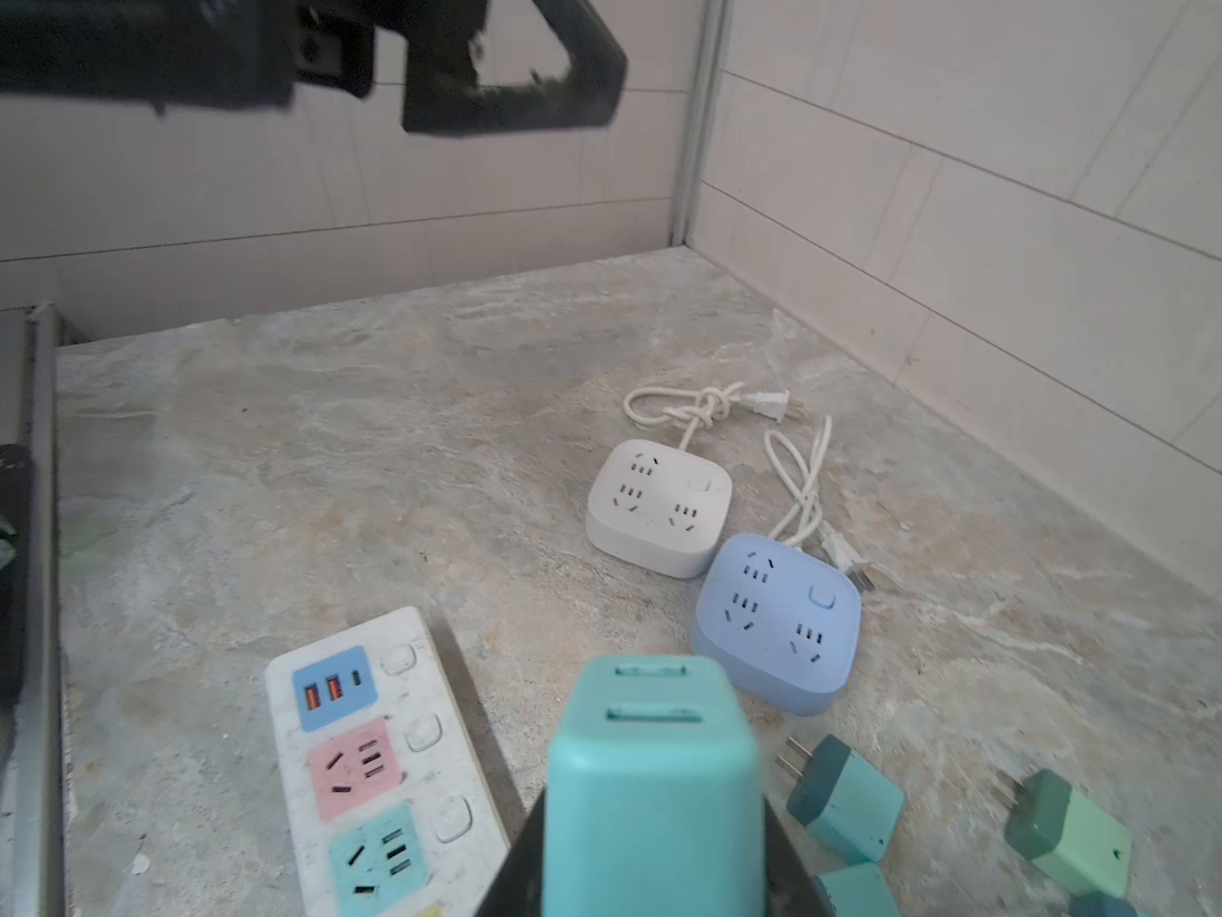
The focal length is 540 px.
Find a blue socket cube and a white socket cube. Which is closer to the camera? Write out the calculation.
Blue socket cube: at (774, 625), depth ≈ 33.2 cm
White socket cube: at (658, 506), depth ≈ 38.7 cm
Comparison: 33.2 < 38.7
Closer: blue socket cube
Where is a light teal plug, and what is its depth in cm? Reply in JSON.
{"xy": [650, 807], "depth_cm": 6.0}
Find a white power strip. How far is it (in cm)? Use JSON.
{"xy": [411, 641], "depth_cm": 29.6}
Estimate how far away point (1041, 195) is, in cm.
48.0
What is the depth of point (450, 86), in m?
0.154
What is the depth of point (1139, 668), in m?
0.387
